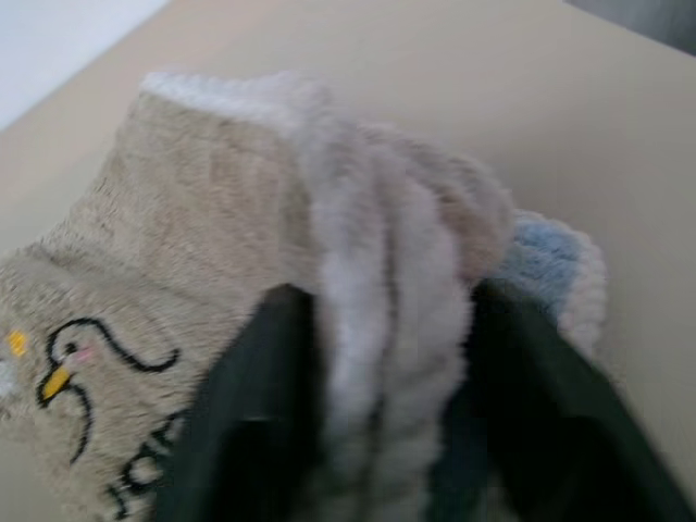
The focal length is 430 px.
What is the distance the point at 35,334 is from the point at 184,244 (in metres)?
0.047

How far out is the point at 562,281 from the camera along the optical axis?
0.091 m

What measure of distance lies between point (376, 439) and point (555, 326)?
33 millimetres

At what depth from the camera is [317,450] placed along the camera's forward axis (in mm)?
63

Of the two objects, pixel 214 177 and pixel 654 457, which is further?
pixel 214 177

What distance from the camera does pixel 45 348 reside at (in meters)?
0.114

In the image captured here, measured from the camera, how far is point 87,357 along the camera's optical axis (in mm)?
111

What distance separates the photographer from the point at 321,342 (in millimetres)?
67

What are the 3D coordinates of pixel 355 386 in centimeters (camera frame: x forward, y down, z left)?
(6.3, 1.8, -0.2)

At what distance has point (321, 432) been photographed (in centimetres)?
6.3

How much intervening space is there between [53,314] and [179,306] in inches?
1.44

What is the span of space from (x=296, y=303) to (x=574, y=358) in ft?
0.144

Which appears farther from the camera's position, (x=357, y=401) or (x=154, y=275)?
(x=154, y=275)

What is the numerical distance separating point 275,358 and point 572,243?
73mm

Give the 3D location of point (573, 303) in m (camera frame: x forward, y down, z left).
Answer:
(0.090, 0.009, -0.048)

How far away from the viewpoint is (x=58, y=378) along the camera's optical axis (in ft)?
0.356

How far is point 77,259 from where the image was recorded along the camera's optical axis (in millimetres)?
127

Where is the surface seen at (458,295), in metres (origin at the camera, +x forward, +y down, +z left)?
(0.069, 0.006, -0.018)

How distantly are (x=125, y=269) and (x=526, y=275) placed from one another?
0.361 ft

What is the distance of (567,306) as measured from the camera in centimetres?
9.0

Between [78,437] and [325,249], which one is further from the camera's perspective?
[78,437]
